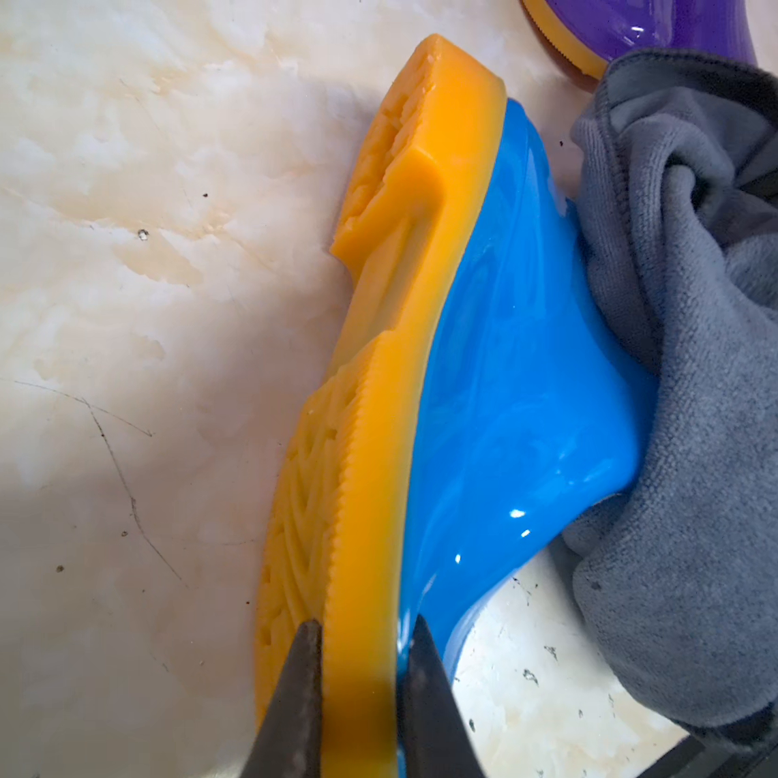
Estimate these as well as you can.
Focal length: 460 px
The lateral move that lines the hand up with the orange sole at (400, 340) is 1 cm to the right.
The approach depth from the fingertips to the orange sole at (400, 340) is about 3 cm.
To point right at the orange sole at (400, 340), the image-frame shift for the gripper is up.
